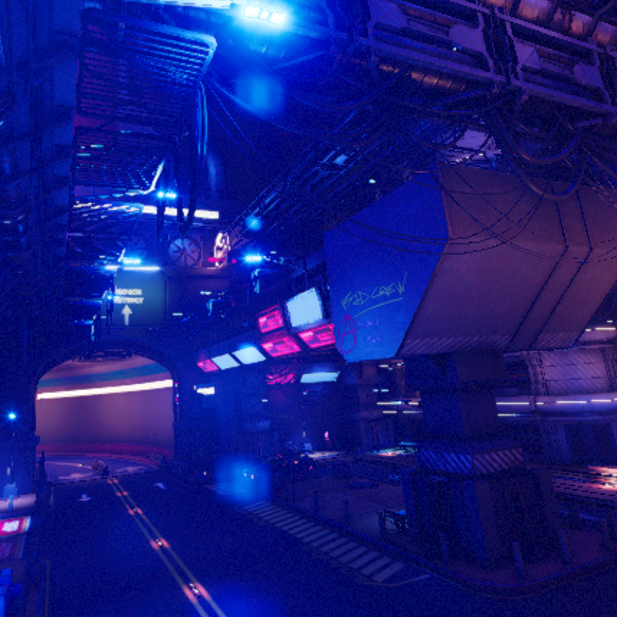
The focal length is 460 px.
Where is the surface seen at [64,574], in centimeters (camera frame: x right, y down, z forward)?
(-998, 1074, 1829)

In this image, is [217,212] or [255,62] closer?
[255,62]

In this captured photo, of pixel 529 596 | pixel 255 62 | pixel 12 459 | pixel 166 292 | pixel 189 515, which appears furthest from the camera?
pixel 166 292

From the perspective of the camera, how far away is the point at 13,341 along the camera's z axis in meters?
25.1

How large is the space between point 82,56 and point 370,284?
44.8ft

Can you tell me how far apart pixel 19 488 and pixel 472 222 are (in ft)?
121

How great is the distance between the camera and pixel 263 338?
28.1 meters

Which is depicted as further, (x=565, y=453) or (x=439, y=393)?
(x=565, y=453)

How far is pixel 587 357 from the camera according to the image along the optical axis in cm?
3515

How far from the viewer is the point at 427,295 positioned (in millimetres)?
16719

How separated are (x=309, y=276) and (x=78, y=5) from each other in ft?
65.7

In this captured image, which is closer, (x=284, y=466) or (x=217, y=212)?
(x=284, y=466)

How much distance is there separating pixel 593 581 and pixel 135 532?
19462 mm

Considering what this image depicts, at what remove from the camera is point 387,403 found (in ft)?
163

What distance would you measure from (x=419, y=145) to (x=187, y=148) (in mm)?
53447

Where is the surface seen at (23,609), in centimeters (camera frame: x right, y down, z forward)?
(-897, 939, 1405)

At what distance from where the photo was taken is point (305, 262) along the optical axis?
77.8ft

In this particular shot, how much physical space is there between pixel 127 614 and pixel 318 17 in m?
18.3

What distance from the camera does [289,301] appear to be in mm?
24504

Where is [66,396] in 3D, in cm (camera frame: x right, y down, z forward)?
(-3512, 1260, 6364)

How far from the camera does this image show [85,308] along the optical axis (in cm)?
2833

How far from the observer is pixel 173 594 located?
16.2 metres

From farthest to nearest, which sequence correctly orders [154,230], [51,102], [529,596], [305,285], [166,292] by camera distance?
[154,230] > [166,292] > [305,285] > [529,596] > [51,102]
